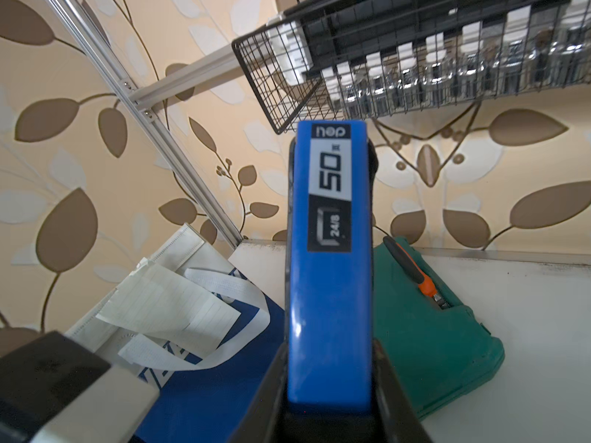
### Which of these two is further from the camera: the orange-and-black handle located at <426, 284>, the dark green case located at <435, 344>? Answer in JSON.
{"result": "orange-and-black handle"}

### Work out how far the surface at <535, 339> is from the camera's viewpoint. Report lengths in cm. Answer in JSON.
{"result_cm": 30.2}

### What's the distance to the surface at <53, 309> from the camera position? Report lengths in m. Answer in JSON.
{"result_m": 0.524}

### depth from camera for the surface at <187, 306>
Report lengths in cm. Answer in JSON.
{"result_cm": 34.8}

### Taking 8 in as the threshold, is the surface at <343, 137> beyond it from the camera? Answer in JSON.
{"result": false}

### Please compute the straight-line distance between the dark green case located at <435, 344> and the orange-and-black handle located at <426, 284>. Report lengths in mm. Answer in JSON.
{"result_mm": 84}

